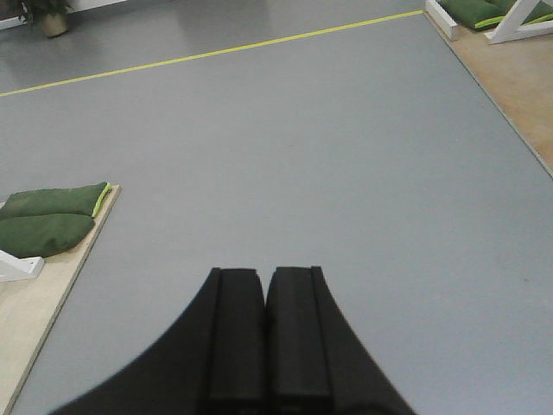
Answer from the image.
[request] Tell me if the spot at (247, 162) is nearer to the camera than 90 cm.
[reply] No
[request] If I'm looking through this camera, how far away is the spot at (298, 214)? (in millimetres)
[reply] 1371 mm
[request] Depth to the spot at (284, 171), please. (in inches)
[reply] 61.8 in
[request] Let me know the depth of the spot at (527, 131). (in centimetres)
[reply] 140.5 cm
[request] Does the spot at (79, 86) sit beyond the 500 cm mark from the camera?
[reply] No
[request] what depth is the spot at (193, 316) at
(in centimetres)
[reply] 10.4 cm
